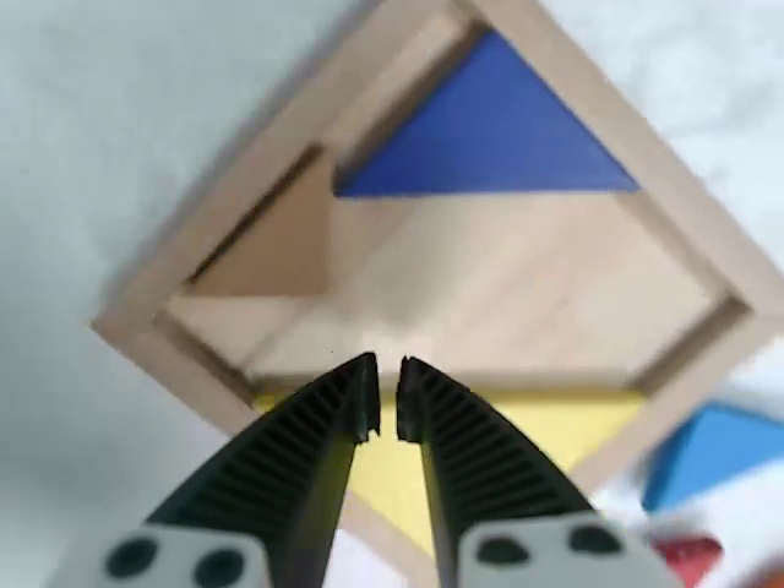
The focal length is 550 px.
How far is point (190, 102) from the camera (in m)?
0.119
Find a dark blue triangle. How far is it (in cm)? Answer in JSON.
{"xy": [489, 129], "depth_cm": 12.1}
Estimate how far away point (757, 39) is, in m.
0.123
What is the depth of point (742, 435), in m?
0.142
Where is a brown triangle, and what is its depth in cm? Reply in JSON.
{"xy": [276, 246], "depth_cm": 12.6}
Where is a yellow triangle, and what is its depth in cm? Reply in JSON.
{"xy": [577, 424], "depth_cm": 13.9}
